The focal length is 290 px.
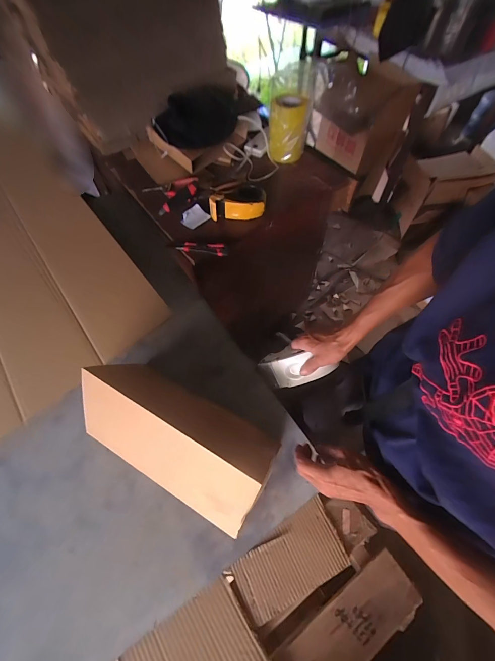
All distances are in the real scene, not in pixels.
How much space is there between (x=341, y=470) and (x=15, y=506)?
0.64 m

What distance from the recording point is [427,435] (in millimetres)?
373

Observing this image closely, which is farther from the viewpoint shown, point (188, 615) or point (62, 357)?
point (62, 357)

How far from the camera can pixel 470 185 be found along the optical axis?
1639 millimetres

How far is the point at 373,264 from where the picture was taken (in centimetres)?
202.2

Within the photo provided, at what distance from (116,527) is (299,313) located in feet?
4.62

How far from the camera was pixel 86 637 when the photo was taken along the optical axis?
48.7cm

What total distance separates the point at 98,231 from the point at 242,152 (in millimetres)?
683

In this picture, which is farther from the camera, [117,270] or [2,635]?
[117,270]

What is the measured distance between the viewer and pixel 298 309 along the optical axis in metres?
1.77

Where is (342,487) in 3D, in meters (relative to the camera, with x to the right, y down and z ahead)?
(0.147, 0.242, 0.452)

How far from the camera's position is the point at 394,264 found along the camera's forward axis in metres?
2.03

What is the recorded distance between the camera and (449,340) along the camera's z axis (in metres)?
0.32

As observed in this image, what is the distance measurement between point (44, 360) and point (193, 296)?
0.40 meters

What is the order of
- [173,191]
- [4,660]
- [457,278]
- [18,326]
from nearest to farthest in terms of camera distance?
[457,278]
[4,660]
[18,326]
[173,191]

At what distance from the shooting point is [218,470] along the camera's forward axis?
19.25 inches

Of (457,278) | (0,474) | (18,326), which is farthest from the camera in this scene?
(18,326)

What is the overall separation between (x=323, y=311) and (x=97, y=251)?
128.5cm

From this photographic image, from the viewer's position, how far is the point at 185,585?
53.1cm

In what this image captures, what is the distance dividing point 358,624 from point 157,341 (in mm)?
709

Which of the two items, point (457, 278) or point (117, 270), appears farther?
point (117, 270)

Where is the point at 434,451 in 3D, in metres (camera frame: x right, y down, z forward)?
(0.228, 0.147, 0.357)

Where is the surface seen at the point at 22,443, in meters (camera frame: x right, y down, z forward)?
(-0.487, 0.245, 0.636)
